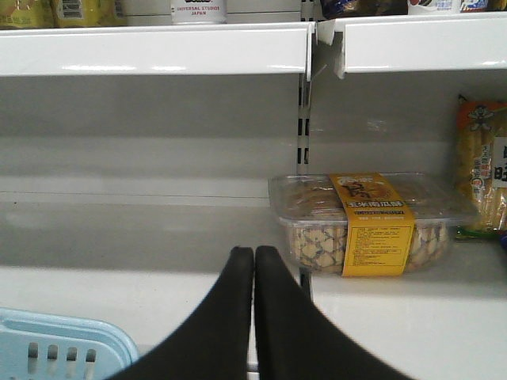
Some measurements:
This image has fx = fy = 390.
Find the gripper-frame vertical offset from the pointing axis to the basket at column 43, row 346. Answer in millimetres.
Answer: Go 197mm down.
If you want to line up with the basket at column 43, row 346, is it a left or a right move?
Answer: Should be left.
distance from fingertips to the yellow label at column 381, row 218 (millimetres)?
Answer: approx 348mm
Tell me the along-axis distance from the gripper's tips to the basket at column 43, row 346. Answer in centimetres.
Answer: Something like 17.3cm.
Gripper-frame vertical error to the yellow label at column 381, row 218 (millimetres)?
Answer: It's 129mm down in the gripper's frame.
